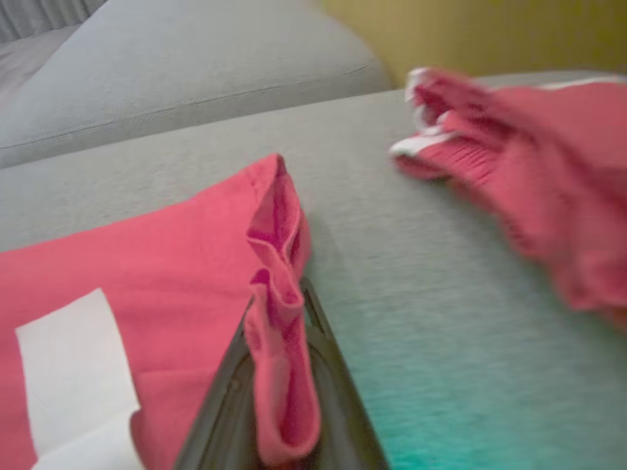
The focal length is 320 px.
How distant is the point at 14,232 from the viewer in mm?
153

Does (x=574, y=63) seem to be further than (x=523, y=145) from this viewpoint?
Yes

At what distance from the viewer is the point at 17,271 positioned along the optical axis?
0.403ft

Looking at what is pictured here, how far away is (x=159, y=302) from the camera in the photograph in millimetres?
106

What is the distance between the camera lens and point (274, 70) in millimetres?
405

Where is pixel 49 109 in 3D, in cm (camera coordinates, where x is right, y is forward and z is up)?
(-32.0, 36.7, 15.4)

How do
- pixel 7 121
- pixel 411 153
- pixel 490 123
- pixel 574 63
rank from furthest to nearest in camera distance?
pixel 574 63
pixel 7 121
pixel 411 153
pixel 490 123

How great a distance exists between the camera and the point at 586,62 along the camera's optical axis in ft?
1.374

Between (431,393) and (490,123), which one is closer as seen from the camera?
(431,393)

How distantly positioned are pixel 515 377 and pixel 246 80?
40.1 centimetres

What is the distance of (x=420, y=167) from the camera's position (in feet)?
0.532

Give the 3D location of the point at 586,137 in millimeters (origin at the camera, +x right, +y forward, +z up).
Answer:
(74, 94, 26)

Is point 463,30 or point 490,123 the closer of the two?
point 490,123

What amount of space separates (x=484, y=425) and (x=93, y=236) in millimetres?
163

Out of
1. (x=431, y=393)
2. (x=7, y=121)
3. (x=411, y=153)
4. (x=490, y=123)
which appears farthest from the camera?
(x=7, y=121)

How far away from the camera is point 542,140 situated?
0.102 m

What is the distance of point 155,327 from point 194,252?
34 millimetres

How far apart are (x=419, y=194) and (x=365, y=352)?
0.087 metres

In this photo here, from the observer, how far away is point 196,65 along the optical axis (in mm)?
407

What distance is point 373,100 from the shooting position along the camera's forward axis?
25.8 cm

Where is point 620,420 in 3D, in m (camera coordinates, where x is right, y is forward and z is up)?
(0.084, 0.088, -0.051)
